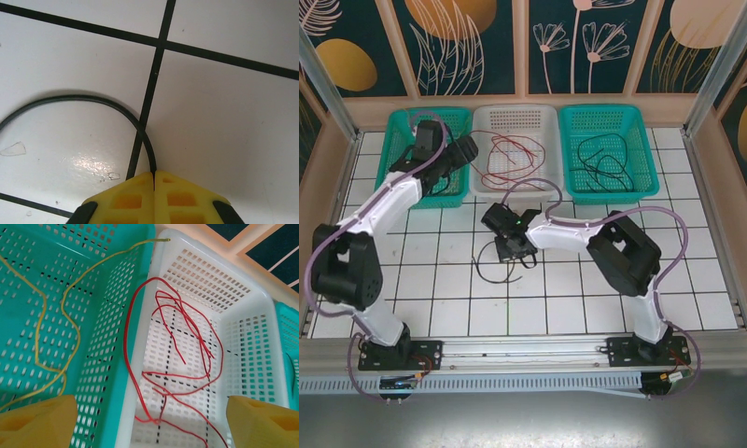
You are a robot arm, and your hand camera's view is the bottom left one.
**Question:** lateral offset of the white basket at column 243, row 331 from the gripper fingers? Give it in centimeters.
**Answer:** 19 cm to the right.

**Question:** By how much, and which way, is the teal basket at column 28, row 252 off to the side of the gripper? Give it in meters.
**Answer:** 0.18 m to the left.

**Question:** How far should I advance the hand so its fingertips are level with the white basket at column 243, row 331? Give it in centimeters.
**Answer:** ~27 cm.

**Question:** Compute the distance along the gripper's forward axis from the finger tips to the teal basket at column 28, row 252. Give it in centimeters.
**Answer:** ~22 cm.

